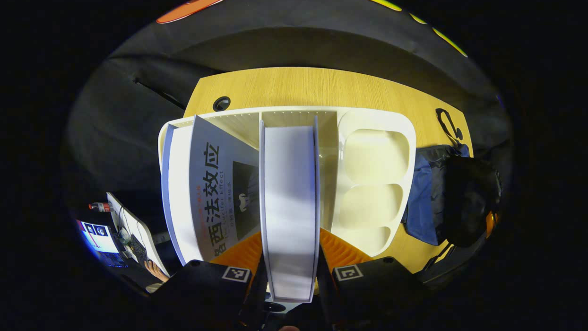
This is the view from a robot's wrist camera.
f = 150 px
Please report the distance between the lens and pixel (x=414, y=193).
274 mm.
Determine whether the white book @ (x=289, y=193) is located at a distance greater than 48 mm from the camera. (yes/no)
Yes.
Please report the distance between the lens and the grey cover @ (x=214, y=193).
113 mm.
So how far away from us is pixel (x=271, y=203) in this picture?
97 mm.
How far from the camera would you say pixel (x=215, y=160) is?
118 mm.
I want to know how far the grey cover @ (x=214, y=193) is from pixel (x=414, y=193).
400 mm.
